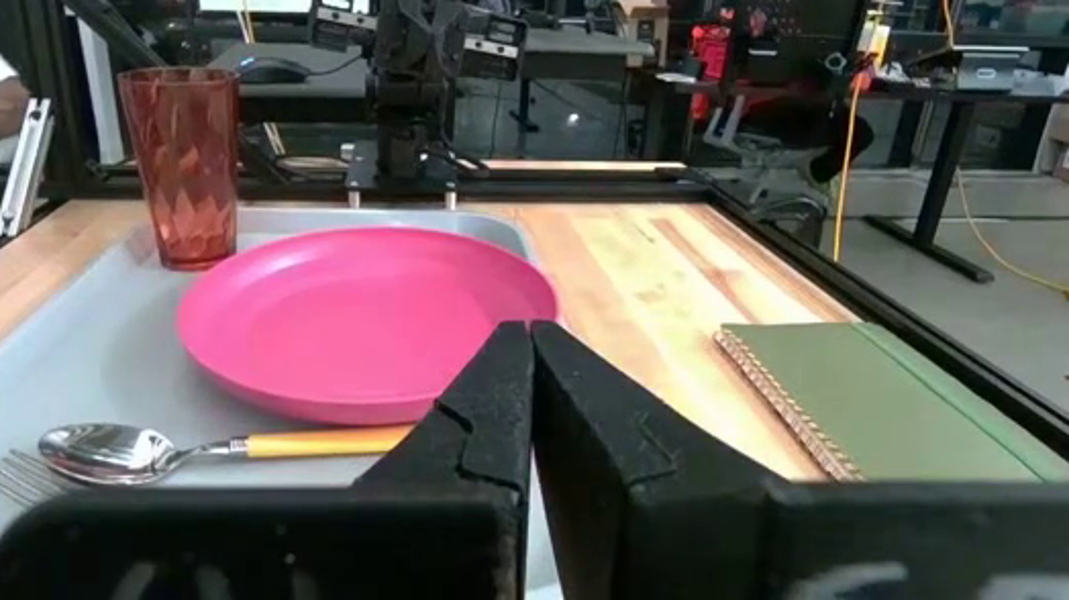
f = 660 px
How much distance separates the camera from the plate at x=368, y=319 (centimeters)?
It's roughly 49.1 centimeters from the lens.
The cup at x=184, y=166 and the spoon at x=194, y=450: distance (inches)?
That's roughly 10.2 inches.
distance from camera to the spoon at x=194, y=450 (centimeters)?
It's about 35.5 centimeters away.
